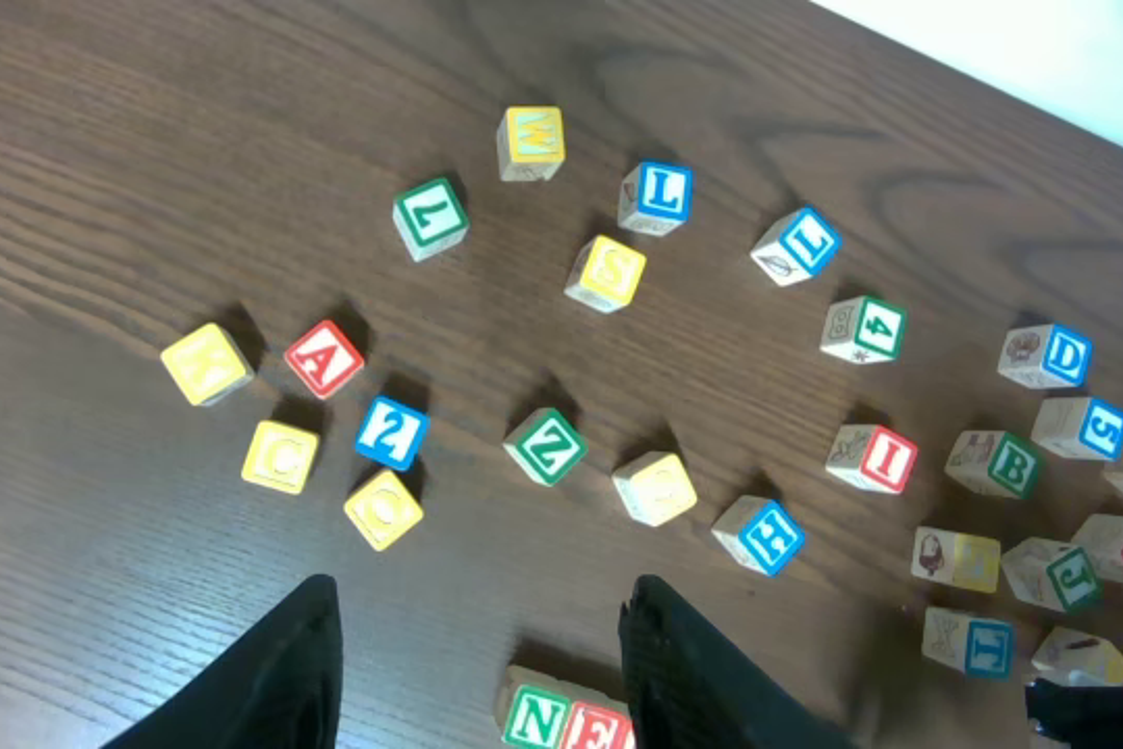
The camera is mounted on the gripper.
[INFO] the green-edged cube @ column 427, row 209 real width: 3 centimeters
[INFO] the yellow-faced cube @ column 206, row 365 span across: 3 centimeters
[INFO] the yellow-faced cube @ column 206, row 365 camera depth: 33 centimeters
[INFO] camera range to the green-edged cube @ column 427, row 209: 35 centimeters
